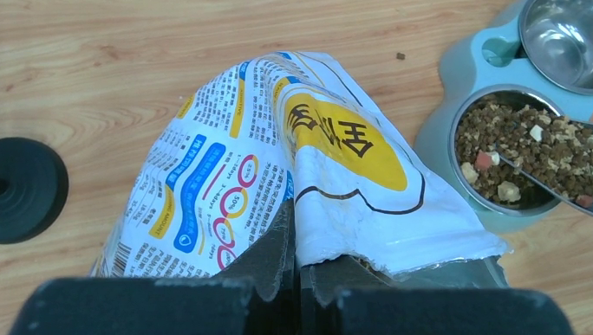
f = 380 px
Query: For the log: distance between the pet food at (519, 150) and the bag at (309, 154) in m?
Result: 0.314
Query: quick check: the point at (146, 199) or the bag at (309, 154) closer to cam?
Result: bag at (309, 154)
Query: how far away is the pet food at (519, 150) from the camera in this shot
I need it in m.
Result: 0.366
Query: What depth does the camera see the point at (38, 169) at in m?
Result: 0.377
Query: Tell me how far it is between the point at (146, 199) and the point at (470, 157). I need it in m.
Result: 0.306
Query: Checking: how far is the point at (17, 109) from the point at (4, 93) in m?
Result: 0.025
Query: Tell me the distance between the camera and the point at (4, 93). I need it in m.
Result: 0.408
